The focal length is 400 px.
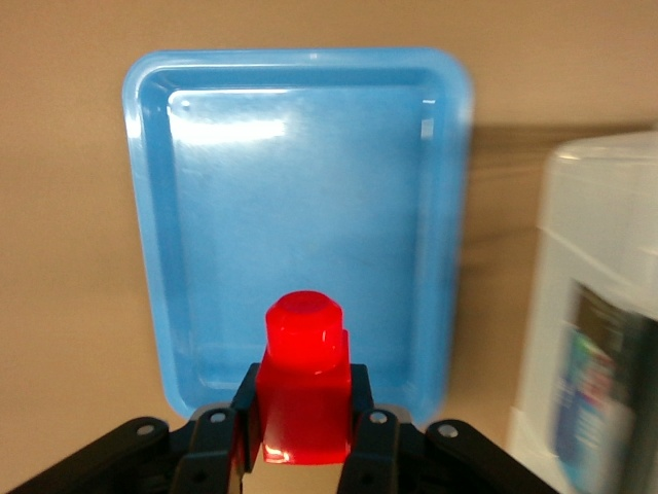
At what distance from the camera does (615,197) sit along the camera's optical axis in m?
0.226

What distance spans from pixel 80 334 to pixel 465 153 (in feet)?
1.314

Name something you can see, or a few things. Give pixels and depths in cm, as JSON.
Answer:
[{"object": "blue tray", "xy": [258, 185], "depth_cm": 34.1}, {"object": "red block", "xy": [305, 376], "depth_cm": 13.1}]

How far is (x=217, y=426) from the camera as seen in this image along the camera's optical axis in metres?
0.112

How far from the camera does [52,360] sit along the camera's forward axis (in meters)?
0.403

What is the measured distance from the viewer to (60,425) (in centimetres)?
42.7

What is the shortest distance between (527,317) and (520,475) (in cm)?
31.1

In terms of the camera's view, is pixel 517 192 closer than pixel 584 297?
No

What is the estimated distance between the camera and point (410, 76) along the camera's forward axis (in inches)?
11.66

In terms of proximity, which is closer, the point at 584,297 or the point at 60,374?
the point at 584,297

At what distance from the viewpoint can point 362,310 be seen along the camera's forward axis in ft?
1.218

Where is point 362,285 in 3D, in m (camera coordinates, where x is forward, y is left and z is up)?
(0.364, -0.028, -0.031)

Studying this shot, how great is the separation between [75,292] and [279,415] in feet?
1.106

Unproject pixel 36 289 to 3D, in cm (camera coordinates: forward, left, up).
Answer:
(37.9, 28.4, -3.7)

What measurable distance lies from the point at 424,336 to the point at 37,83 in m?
0.390

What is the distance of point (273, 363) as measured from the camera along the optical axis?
135 mm

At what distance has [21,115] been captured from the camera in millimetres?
331

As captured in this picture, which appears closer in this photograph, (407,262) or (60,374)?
(407,262)
